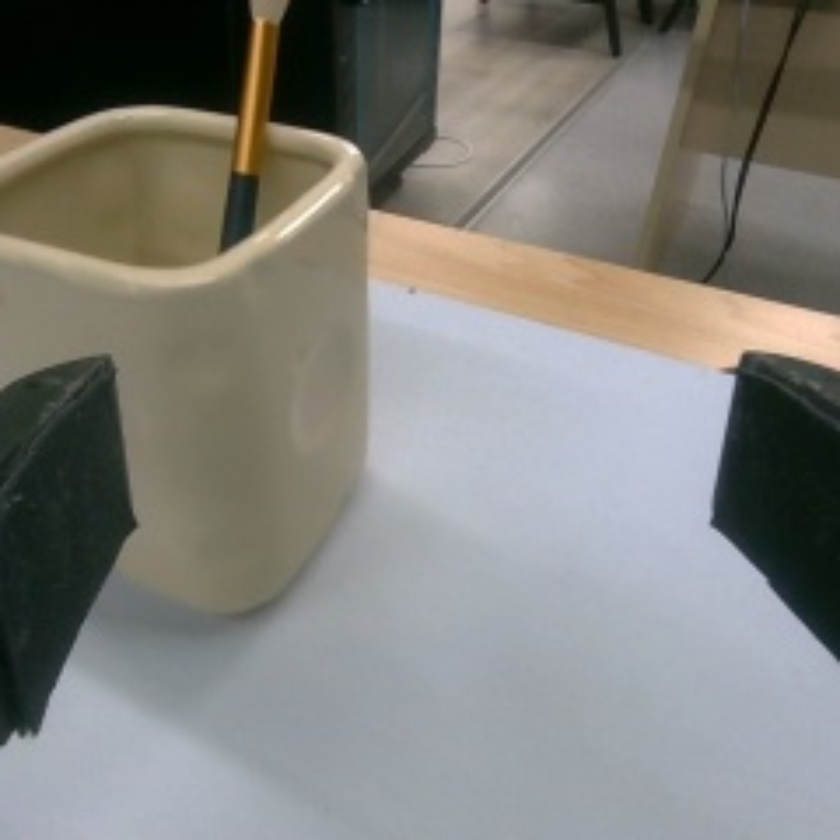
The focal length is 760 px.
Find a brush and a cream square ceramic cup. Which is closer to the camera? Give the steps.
Brush: pixel (260, 92), depth ~ 19.1 cm
Cream square ceramic cup: pixel (274, 323), depth ~ 15.8 cm
Compare the depths: 15.8 < 19.1
Closer: cream square ceramic cup
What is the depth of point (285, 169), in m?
0.196
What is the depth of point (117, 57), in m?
1.280
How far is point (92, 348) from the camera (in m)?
0.152
